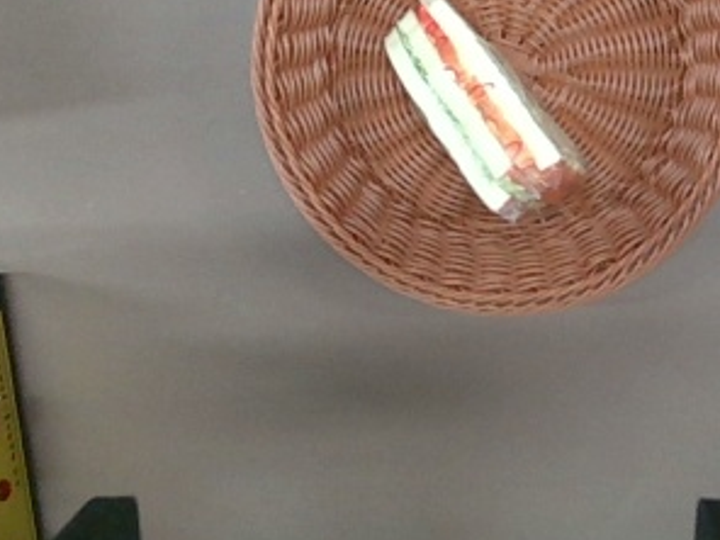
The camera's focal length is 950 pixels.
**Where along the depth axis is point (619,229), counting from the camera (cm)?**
57.1

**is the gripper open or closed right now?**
the gripper looks open, with its two fingers far apart.

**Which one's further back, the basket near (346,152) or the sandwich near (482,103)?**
basket

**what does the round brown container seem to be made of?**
it seems to be made of woven wicker.

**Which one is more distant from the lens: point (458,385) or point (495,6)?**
point (458,385)

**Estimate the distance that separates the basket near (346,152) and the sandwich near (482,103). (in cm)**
12.7

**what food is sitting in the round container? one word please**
sandwich

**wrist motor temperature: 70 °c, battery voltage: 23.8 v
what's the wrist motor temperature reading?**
the wrist motor temperature is 70 °c.

